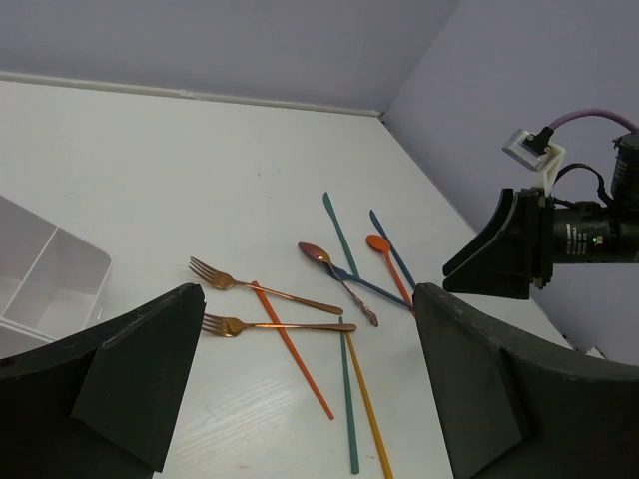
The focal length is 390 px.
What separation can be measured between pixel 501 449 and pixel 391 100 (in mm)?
1068

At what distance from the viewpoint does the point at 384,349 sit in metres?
0.527

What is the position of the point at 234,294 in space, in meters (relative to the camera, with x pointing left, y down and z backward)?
(0.107, 0.060, -0.473)

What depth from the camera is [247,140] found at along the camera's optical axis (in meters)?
0.688

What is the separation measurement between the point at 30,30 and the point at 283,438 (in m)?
0.617

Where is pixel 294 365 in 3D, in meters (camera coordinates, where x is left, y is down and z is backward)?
(0.033, 0.139, -0.450)

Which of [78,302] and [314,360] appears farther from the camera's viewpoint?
[314,360]

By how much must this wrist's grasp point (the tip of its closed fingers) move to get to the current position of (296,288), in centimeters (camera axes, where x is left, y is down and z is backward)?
(2.9, 4.2, -37.4)

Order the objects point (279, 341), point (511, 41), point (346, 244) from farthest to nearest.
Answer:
point (511, 41) → point (346, 244) → point (279, 341)

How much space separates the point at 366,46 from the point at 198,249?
0.621 m

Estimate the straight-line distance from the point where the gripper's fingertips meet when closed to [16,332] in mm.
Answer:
238

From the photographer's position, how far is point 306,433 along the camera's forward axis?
0.407m

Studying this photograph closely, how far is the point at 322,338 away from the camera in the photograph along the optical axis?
0.493 metres

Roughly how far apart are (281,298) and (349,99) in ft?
2.114

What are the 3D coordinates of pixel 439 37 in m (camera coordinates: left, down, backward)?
(-0.280, -0.495, -0.923)

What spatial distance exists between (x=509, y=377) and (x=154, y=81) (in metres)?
0.749

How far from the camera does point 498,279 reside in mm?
374

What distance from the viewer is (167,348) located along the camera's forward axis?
0.380 feet

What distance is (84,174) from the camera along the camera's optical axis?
48.4cm

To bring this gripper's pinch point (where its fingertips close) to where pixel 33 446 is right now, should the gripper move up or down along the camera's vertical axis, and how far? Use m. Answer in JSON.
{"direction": "down", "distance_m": 0.018}

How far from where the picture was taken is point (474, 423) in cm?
9.1

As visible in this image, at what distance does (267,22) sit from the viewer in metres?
0.687

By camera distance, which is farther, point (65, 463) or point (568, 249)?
point (568, 249)

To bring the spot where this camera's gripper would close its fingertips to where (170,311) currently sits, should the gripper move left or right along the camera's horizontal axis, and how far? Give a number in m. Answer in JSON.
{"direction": "left", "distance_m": 0.040}

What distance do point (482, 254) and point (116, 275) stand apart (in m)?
0.379

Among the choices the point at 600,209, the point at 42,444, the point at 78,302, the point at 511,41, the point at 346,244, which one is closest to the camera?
the point at 42,444
